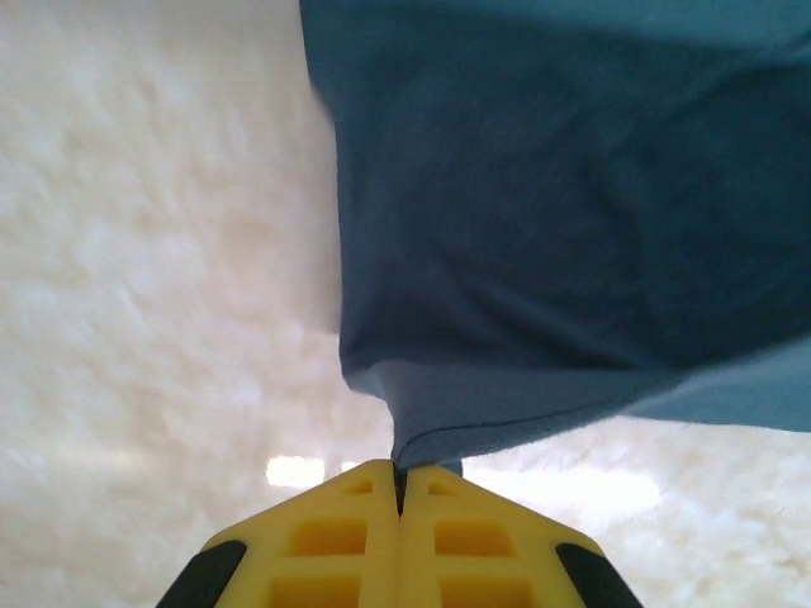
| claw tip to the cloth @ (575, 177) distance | 0.233 meters |
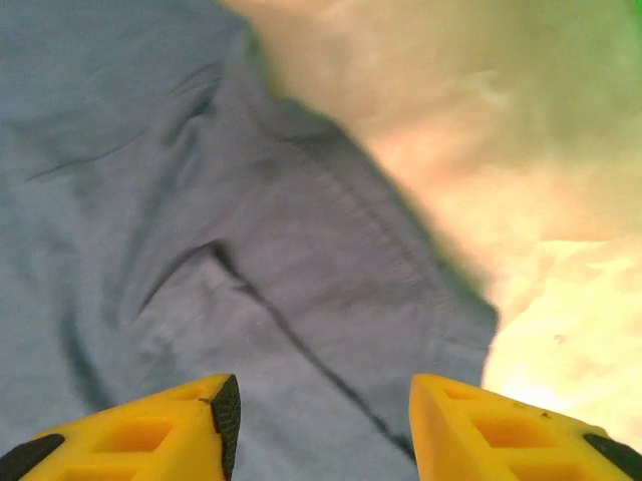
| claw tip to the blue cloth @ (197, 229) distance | 0.099 meters |
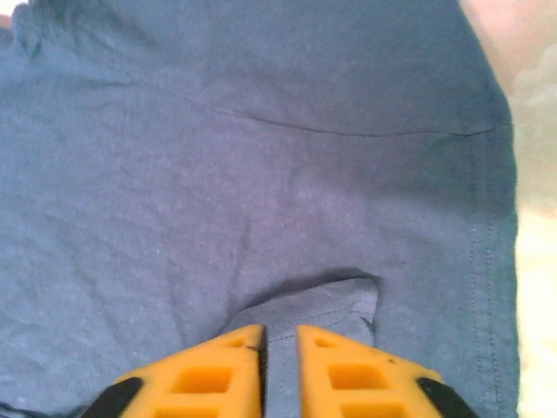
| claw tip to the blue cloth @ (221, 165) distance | 0.100 meters |
